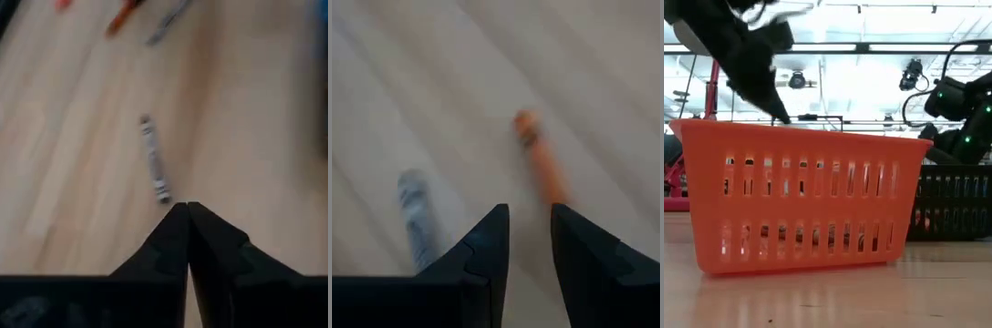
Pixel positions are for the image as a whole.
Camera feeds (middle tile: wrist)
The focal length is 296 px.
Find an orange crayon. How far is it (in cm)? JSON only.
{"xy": [541, 159], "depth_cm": 12.9}
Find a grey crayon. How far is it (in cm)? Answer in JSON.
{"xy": [418, 219], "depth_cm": 12.8}
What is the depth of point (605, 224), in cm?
12.1
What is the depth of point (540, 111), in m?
0.135
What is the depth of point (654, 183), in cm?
12.3
